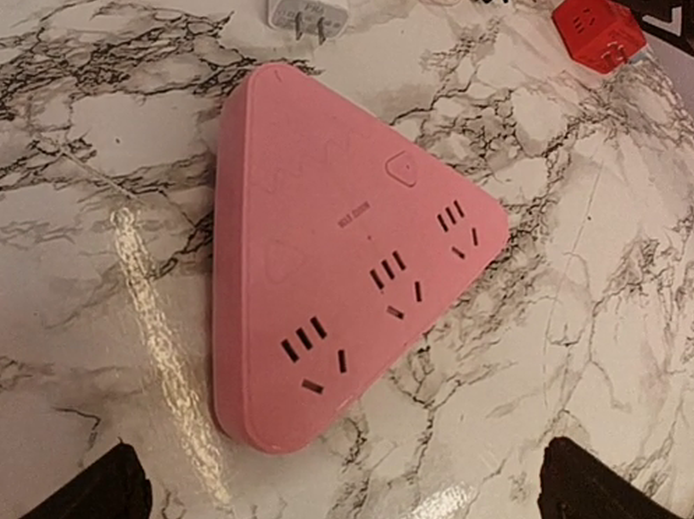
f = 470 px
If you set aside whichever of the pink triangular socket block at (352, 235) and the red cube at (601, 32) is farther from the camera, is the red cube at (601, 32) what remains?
No.

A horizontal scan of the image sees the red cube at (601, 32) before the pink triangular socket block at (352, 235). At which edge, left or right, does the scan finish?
Left.

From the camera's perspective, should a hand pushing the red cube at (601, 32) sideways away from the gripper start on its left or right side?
Left.

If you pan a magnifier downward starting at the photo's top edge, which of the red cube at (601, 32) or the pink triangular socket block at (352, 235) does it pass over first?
The red cube.

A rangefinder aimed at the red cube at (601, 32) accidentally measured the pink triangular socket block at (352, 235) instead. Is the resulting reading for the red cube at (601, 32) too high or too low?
Too low.

